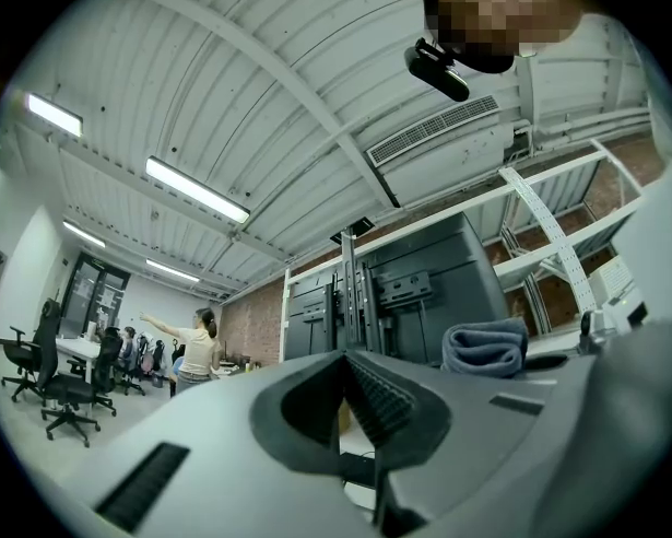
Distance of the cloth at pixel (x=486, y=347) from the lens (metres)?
Maybe 0.095 m.

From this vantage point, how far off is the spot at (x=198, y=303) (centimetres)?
It's about 403.1 cm away.

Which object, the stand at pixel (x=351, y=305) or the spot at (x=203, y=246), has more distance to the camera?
The spot at (x=203, y=246) is further away.

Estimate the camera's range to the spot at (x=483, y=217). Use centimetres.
Roughly 83.2 cm from the viewpoint.

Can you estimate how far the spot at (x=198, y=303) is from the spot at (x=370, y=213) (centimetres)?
I'd say 522.6 cm.

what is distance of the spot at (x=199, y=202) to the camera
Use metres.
Around 1.777 m.

